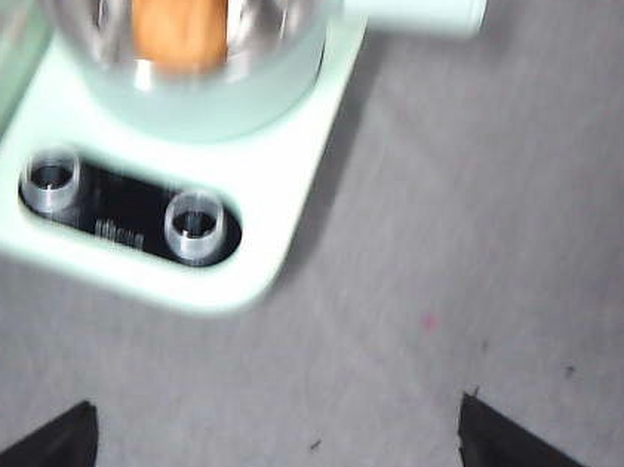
The surface at (309, 212) is at a depth of four hundred fifty-one millimetres.
The distance of the surface at (516, 286) from the surface at (519, 220) is about forty-seven millimetres.
Relative to the camera, the surface at (319, 291) sits at a depth of four hundred thirty-three millimetres.
In the real scene, the surface at (211, 251) and the surface at (319, 291) are separated by ninety-one millimetres, point to point.
The 3D distance between the surface at (309, 212) and the surface at (273, 229) comes to sixty-seven millimetres.
